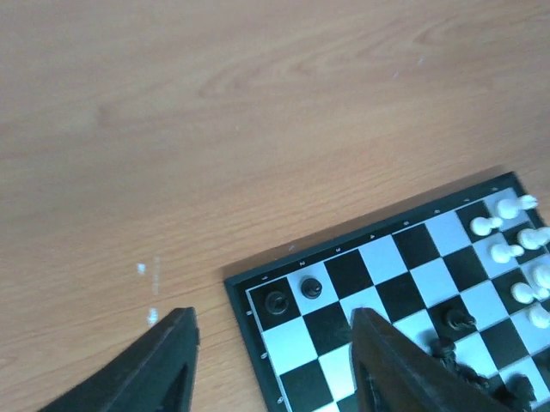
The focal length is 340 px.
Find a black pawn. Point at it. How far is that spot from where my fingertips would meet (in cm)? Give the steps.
Where the fingertips would meet: at (274, 328), depth: about 9.5 cm
Black pawn: at (276, 300), depth: about 25.2 cm
Ahead = object depth - fingertip depth = 25.2 - 9.5 = 15.7 cm
Right of the fingertips: about 0.3 cm
Down from the fingertips: about 3.5 cm
Total distance = sqrt(ahead^2 + right^2 + down^2) = sqrt(15.7^2 + 0.3^2 + 3.5^2) = 16.1 cm
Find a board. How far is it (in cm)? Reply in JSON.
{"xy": [415, 265], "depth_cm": 27.3}
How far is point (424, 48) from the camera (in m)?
0.358
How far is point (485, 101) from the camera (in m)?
0.347
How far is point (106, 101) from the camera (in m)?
0.300
